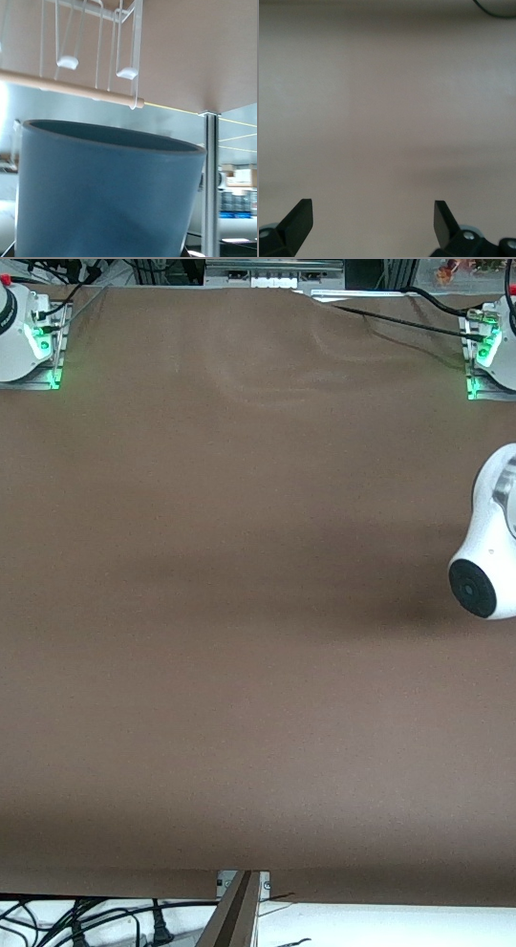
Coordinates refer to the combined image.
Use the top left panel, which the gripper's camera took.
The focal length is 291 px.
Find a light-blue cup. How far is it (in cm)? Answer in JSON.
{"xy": [104, 218], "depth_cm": 9.4}
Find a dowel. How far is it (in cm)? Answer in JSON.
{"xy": [34, 79], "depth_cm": 33.4}
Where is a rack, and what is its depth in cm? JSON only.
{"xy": [64, 31], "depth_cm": 53.4}
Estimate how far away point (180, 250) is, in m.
0.116
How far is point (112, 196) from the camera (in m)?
0.092
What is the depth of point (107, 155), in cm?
8.9
